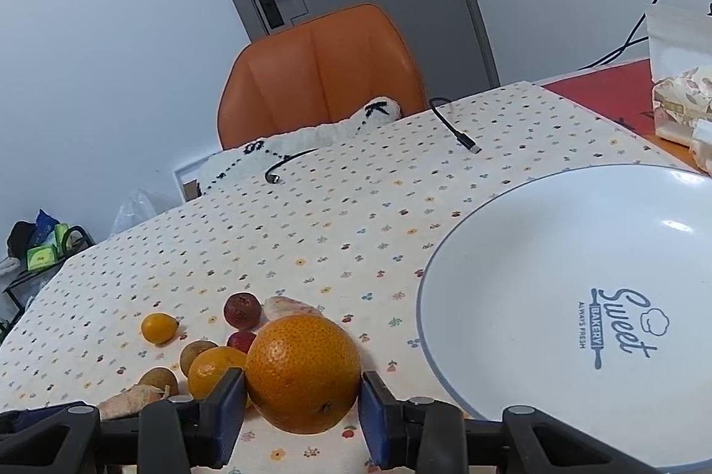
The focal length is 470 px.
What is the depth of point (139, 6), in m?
1.464
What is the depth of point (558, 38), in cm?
108.2
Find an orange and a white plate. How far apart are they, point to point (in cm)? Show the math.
Orange: pixel (303, 364), depth: about 12.1 cm
White plate: pixel (672, 258), depth: about 19.4 cm
Gap across the image: about 20.2 cm
Depth gap = 19.4 - 12.1 = 7.3 cm
Distance = sqrt(gap across the image^2 + depth gap^2) = sqrt(20.2^2 + 7.3^2) = 21.5 cm
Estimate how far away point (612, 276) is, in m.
0.211
